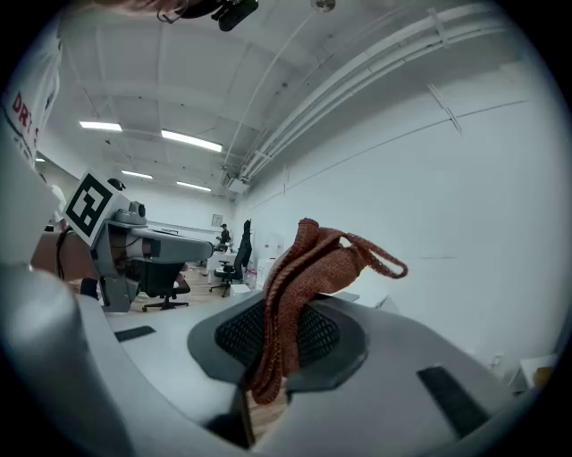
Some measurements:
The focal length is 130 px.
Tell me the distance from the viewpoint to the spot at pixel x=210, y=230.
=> I'd say 17.8ft.
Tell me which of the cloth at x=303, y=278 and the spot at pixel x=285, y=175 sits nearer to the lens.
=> Should be the cloth at x=303, y=278.
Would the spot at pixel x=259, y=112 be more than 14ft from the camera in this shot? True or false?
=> False
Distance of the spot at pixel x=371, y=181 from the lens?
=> Around 4.0ft.
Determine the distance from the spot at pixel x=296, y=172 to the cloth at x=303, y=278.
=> Roughly 8.5ft in a straight line.
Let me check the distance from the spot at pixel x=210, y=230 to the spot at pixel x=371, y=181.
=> Straight line: 19.6ft.
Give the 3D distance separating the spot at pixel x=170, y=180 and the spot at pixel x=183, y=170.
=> They're about 3.5ft apart.
